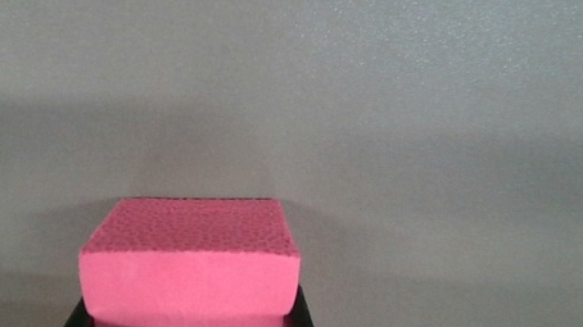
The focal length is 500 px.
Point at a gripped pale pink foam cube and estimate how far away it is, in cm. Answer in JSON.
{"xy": [190, 278], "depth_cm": 13.2}
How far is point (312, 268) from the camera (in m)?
0.196
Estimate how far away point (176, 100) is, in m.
0.187
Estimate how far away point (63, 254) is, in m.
0.192
